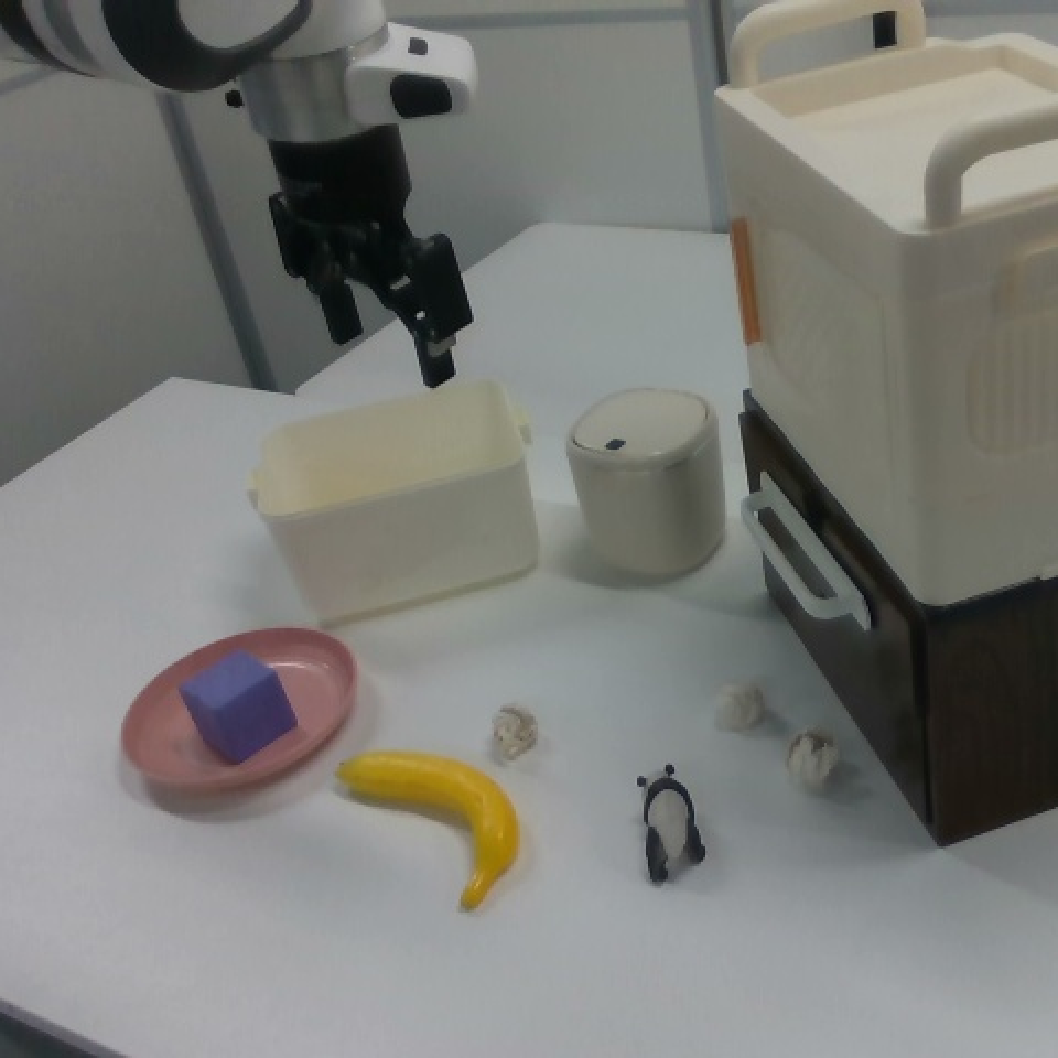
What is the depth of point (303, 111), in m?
0.73
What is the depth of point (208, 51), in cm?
63.4
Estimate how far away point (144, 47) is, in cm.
62.0
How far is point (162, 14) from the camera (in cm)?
61.3
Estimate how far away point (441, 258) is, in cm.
79.0
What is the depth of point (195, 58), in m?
0.63
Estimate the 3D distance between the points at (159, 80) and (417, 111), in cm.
14.8
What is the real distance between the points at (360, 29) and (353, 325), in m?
0.23
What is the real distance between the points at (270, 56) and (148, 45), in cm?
10.0
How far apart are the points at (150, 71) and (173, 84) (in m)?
0.01
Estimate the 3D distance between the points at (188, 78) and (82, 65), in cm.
5.8
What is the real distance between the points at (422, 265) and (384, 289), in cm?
4.2
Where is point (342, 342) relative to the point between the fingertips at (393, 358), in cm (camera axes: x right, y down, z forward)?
-3.8, -1.3, 1.8
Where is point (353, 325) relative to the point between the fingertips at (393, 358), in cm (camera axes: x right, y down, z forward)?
-3.1, -2.5, 2.0
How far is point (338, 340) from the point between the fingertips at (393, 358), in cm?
4.5
